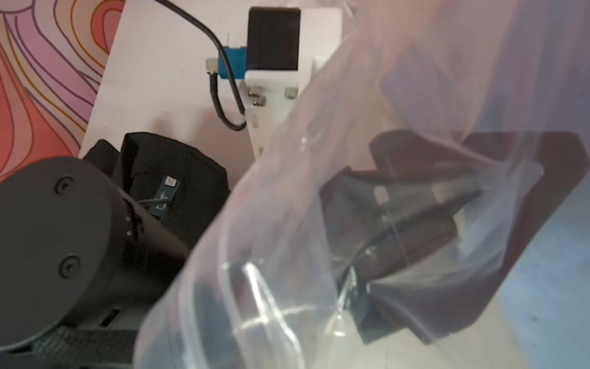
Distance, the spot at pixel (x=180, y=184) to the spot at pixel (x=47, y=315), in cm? Looks like 27.7 cm.
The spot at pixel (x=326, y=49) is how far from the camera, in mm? It's roughly 196 mm from the lens.
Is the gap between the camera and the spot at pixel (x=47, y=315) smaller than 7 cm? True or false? False
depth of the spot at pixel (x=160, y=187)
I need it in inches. About 15.2 in.
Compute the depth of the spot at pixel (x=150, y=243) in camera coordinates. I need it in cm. Maybe 13.9 cm.
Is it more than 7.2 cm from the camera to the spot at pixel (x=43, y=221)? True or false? True
